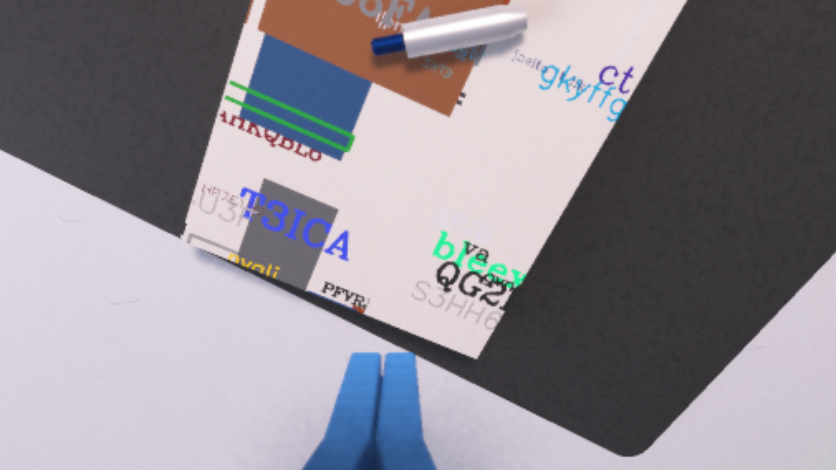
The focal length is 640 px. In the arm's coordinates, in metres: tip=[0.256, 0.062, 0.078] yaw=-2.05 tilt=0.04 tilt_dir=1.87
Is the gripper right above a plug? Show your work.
Plug: pixel (454, 32)
Going straight down, the gripper lands at: (408, 222)
Error right in the image ≈ 0.015 m
Error up in the image ≈ 0.069 m
Image right, in the arm's axes = (cos(yaw), sin(yaw)) = (cos(-2.05), sin(-2.05)) = (-0.461, -0.887)
Image up, in the arm's axes = (-sin(yaw), cos(yaw)) = (0.887, -0.461)
Move = error right · image right + error up · image up = 0.015 · (-0.461, -0.887) + 0.069 · (0.887, -0.461) = (0.054, -0.045) m
Target = tip + move = (0.256, 0.062) + (0.054, -0.045) = (0.310, 0.017) m
Distance to move = √(0.054² + (-0.045)²) = 0.070 m
Lined up (within 0.02 m)? 0.070 ≥ 0.02, so no
